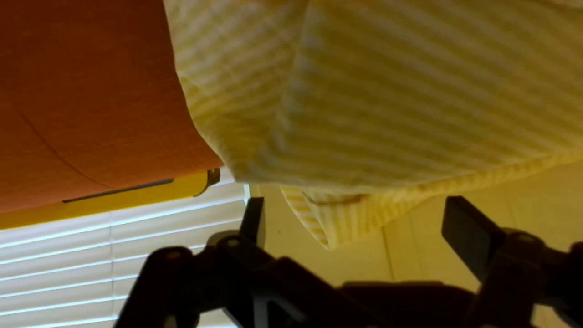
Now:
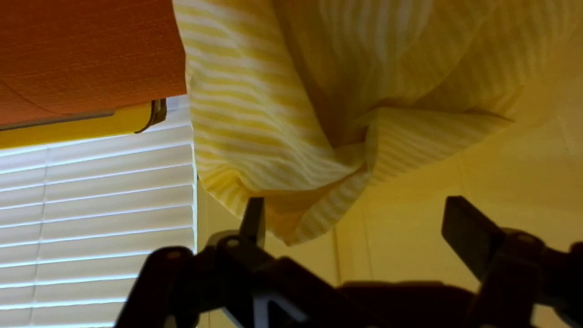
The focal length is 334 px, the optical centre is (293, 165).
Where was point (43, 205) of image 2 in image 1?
[112, 263]
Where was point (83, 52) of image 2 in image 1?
[153, 144]
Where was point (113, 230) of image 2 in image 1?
hidden
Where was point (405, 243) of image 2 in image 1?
hidden
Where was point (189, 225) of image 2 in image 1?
hidden
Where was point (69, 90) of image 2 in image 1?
[138, 173]
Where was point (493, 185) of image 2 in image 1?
[550, 229]
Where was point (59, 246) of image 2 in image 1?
hidden
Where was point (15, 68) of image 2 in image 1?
[91, 161]
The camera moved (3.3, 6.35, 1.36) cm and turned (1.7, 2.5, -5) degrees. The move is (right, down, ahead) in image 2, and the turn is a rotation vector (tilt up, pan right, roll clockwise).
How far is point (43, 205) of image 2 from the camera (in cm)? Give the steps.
Match in image 1: (112, 263)
Lens distortion: small
Corrected for the turn = (112, 263) rotated by (-1.7, -2.5, 5) degrees = (82, 259)
Disparity in y = 259 − 205 = 54 px
Pixels from centre = 259 − 165 = 94 px
Depth = (focal length × move down − pixels from centre × move ahead) / disparity = (334 × 6.35 − 94 × 1.36) / 54 = (2120.9 − 127.84) / 54 = 1993.06 / 54 = 36.9 cm
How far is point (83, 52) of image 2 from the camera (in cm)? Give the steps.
Match in image 1: (153, 144)
Lens distortion: small
Corrected for the turn = (153, 144) rotated by (-1.7, -2.5, 5) degrees = (138, 141)
Disparity in y = 141 − 52 = 89 px
Pixels from centre = 141 − 165 = -24 px
Depth = (focal length × move down − pixels from centre × move ahead) / disparity = (334 × 6.35 − (-24) × 1.36) / 89 = (2120.9 − (-32.64)) / 89 = 2153.54 / 89 = 24.2 cm
